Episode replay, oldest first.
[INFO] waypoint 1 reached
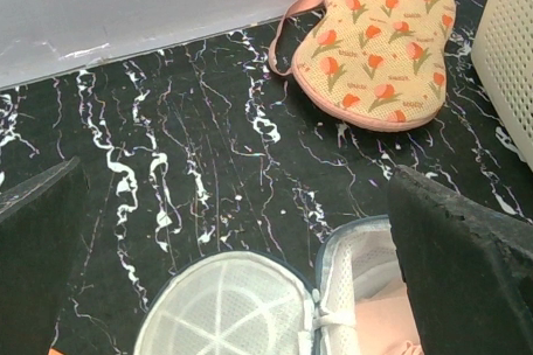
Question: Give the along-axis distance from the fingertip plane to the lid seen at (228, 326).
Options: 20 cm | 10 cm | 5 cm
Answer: 5 cm

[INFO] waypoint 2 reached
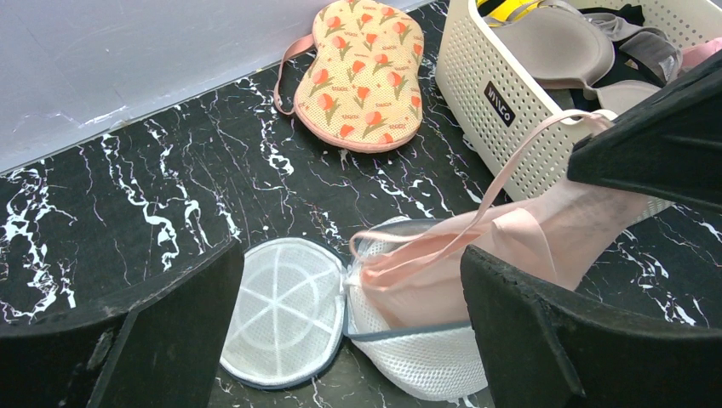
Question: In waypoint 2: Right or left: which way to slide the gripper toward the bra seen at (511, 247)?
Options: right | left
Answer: right

